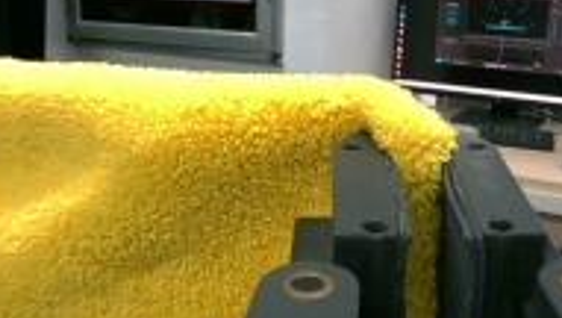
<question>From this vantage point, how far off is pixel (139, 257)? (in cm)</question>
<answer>13.8 cm</answer>
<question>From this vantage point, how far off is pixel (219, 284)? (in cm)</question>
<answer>13.5 cm</answer>
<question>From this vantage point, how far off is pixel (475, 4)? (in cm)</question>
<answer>161.4 cm</answer>
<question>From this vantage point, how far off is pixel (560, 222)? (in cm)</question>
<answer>119.3 cm</answer>
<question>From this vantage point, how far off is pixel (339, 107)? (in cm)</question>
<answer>11.5 cm</answer>
